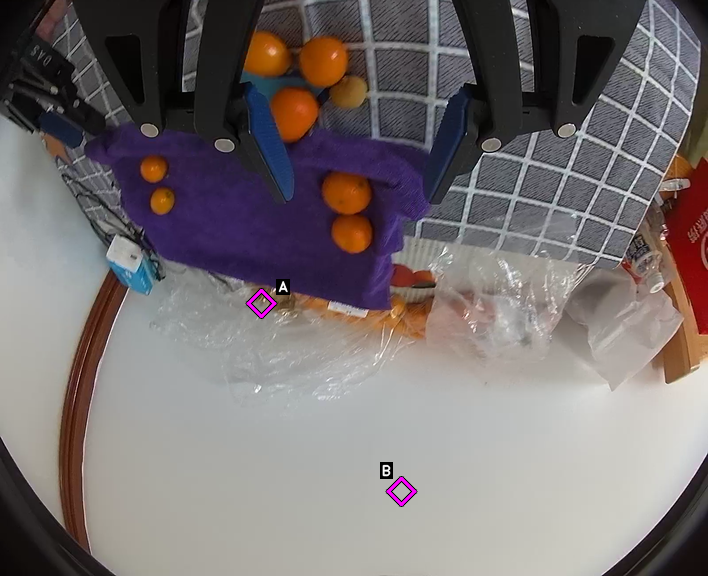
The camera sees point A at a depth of 39.6 cm.
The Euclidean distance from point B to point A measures 37.2 cm.
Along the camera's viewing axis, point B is 31.5 cm out.
